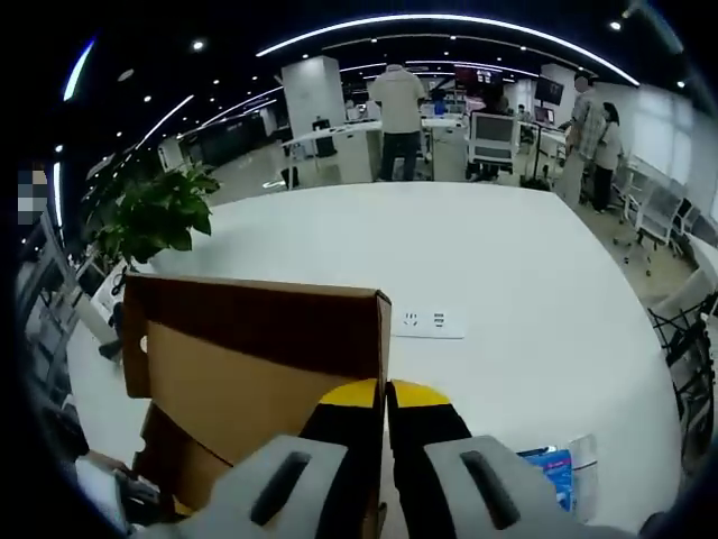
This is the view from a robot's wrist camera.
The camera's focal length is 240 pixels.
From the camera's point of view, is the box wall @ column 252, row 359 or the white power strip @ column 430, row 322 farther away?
the white power strip
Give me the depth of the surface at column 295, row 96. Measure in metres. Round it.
roughly 3.9 m
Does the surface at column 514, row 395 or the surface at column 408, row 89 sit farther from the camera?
the surface at column 408, row 89
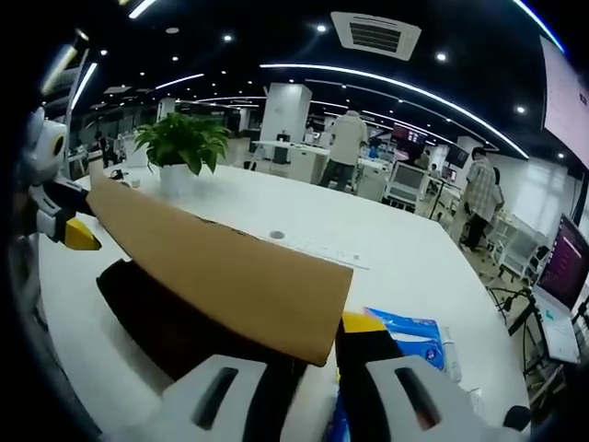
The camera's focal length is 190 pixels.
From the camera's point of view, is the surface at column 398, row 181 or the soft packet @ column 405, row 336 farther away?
the surface at column 398, row 181
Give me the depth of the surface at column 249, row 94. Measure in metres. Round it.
roughly 5.1 m
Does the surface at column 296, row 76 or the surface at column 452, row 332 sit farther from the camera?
the surface at column 296, row 76
